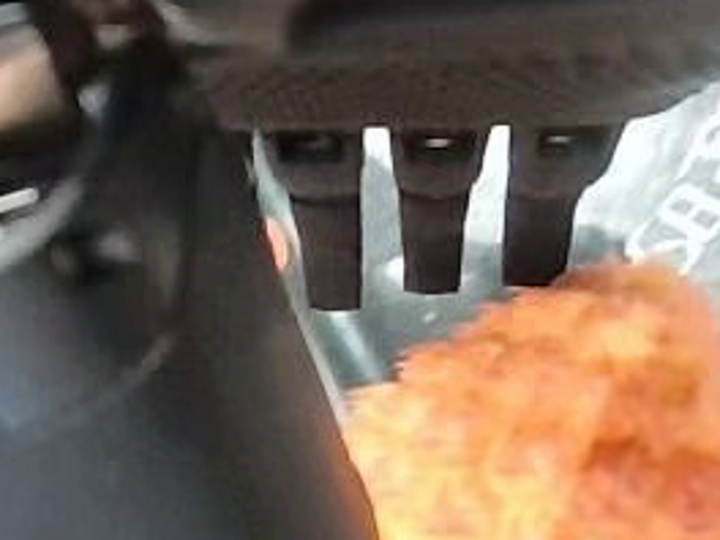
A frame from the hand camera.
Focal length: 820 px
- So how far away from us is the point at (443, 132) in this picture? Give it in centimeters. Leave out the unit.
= 10.1
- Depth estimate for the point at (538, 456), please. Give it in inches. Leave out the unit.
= 4.4
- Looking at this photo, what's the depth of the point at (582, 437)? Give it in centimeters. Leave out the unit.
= 11.0
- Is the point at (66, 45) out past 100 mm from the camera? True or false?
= False.
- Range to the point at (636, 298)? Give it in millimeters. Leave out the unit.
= 118
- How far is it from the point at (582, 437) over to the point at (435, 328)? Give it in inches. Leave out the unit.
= 2.5
